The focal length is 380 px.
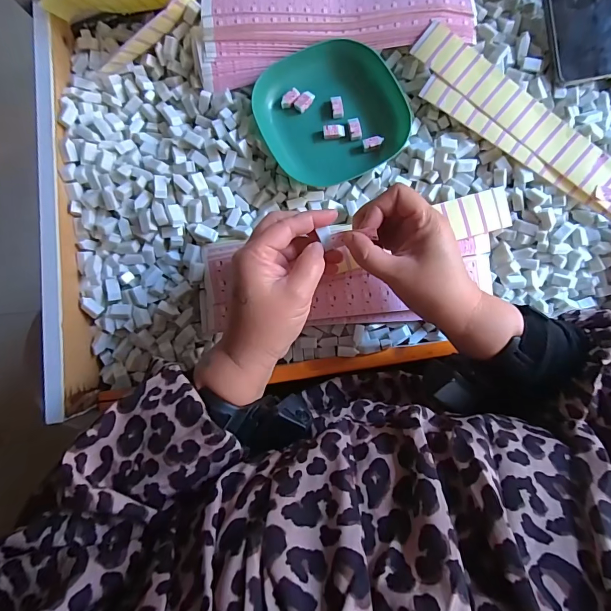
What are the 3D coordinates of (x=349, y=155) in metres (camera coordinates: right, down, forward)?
(0.045, -0.152, 0.365)

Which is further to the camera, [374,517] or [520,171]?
[520,171]

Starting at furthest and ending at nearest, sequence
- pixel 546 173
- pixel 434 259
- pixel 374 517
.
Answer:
pixel 546 173 → pixel 434 259 → pixel 374 517

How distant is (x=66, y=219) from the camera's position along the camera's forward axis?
1.181 ft

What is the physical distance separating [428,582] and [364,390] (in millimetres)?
184

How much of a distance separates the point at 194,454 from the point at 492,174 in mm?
349

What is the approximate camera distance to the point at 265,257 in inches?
10.82

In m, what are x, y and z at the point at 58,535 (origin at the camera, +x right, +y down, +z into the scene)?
(-0.152, 0.140, 0.271)

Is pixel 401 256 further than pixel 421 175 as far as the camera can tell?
No

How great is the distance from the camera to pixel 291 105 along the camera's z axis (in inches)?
14.36

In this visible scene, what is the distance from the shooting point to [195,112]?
372 millimetres

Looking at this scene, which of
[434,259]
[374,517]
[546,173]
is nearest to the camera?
[374,517]

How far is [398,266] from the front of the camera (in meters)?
0.27

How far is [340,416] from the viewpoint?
31.6 cm

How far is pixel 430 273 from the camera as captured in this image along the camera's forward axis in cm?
26.4

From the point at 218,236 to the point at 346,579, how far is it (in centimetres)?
28.3

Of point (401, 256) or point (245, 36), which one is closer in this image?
point (401, 256)

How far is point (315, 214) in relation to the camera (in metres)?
0.29

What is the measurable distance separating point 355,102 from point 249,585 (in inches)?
14.94

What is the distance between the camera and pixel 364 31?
345mm

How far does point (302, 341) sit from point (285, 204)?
0.447 feet

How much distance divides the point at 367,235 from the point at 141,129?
0.864 ft

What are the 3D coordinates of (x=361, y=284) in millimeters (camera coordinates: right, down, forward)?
(56, -22, 364)
